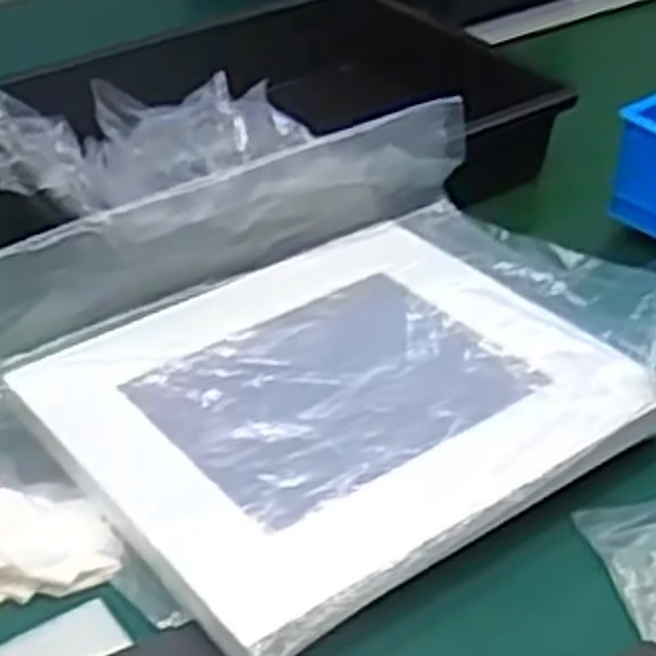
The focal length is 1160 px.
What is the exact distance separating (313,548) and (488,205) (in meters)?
0.505

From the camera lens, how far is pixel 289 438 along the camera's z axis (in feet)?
2.084

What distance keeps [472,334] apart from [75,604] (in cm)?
28.6

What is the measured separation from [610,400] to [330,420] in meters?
0.152

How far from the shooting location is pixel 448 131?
796mm

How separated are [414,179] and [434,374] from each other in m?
0.182

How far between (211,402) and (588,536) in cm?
21.5

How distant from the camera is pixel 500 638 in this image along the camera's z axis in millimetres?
559

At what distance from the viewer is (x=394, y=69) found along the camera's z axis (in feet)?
3.470

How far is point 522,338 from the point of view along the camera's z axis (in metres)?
0.701

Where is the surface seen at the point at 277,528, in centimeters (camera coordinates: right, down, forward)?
(-2.5, 9.9, 57.6)

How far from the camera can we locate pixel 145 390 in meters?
0.665

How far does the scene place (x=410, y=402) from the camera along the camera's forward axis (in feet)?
2.158

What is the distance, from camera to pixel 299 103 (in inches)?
45.00

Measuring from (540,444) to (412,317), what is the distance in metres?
0.140

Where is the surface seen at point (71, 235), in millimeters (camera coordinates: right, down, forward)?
(-152, -55, 677)

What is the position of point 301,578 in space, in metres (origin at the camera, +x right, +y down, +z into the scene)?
(-0.013, 0.116, 0.543)

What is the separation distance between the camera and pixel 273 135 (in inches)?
31.08
